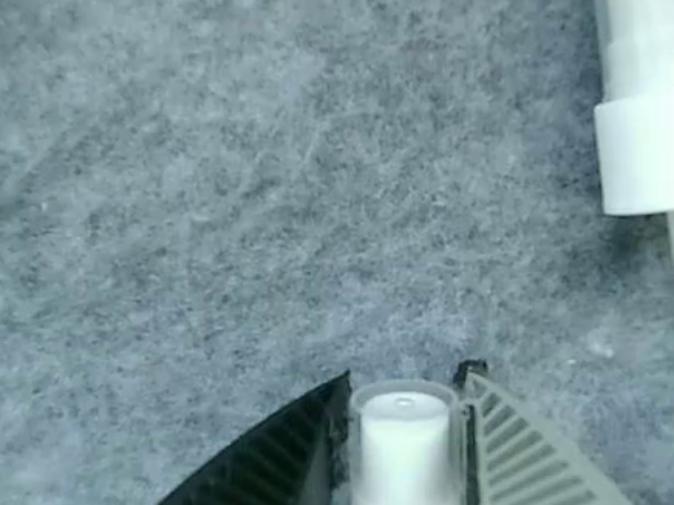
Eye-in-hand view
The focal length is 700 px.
Euclidean pixel (2,184)–pixel (215,488) (m):
0.070
Euclidean pixel (636,156)–pixel (667,76) (m):
0.011
lens-to-pixel (2,184) distance (m):
0.132
measured depth of pixel (636,156) (m):
0.097
sensor-to-pixel (667,76) distance (m):
0.093
d(pixel (6,338), pixel (356,243)) (m):
0.070
nearer to lens (pixel (215,488) / pixel (6,338)):
pixel (215,488)
pixel (356,243) distance from lens (m):
0.124
